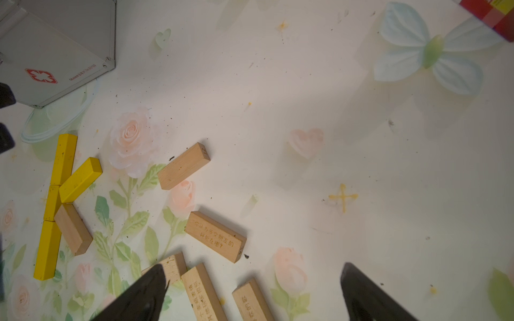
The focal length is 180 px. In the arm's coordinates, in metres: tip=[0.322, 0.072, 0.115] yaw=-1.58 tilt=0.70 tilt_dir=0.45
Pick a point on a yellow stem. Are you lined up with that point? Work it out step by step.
Yellow stem: pixel (53, 211)
Where the gripper would land if lowered straight down: (288, 232)
Gap right in the picture ≈ -0.418 m
Gap up in the picture ≈ 0.010 m
Picture right, in the arm's axes = (cos(yaw), sin(yaw)) = (cos(-1.58), sin(-1.58)) = (-0.009, -1.000)
Picture up, in the arm's axes = (-sin(yaw), cos(yaw)) = (1.000, -0.009)
Move = gap right × picture right + gap up × picture up = -0.418 × (-0.009, -1.000) + 0.010 × (1.000, -0.009) = (0.014, 0.418) m
Goal = tip + move = (0.322, 0.072) + (0.014, 0.418) = (0.336, 0.490) m
Distance to move = √(0.014² + 0.418²) = 0.418 m
Lined up (within 0.02 m)? 0.418 ≥ 0.02, so no
